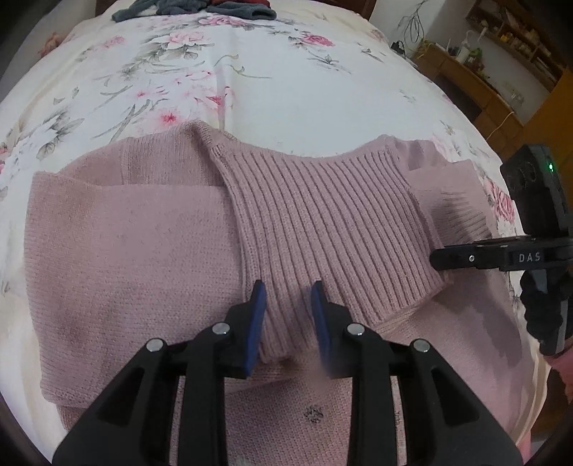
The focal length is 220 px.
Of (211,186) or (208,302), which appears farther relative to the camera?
(211,186)

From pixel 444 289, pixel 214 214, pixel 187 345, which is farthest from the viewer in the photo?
pixel 444 289

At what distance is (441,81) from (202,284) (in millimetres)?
2167

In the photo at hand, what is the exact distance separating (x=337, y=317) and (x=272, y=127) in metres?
0.175

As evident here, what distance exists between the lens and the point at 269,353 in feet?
0.332

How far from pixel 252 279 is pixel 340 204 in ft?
0.268

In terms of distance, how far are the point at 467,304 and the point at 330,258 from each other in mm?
158

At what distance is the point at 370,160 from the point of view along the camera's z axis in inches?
7.31

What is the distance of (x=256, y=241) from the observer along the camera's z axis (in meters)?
0.126

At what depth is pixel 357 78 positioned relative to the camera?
31.0 cm

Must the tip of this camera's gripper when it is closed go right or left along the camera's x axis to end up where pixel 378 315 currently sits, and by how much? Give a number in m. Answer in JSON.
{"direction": "right", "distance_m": 0.056}

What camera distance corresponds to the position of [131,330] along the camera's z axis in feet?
0.278

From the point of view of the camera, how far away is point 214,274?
0.374 feet

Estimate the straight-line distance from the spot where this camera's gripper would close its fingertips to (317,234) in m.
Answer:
0.041

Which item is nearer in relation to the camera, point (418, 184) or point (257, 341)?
point (257, 341)

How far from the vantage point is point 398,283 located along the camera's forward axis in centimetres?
13.5

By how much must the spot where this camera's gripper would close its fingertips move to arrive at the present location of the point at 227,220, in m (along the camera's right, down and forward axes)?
(-0.036, -0.044, 0.000)

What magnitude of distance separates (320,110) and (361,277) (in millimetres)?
198

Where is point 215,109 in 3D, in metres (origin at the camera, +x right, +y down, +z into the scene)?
(-0.070, -0.122, 0.179)

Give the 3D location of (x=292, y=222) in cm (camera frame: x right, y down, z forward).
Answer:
(0.3, -0.8, 13.7)

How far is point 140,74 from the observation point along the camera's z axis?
0.619 feet

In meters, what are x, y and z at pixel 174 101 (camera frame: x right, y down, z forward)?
(-0.114, -0.136, 0.172)

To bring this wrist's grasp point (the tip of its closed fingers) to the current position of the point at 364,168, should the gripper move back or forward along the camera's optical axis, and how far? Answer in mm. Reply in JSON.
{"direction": "forward", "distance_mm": 48}

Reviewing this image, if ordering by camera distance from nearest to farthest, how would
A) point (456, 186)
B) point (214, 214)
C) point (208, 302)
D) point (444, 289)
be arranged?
1. point (208, 302)
2. point (214, 214)
3. point (444, 289)
4. point (456, 186)

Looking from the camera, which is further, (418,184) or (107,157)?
(418,184)

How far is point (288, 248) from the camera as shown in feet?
0.423

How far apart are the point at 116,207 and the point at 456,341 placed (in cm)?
27.9
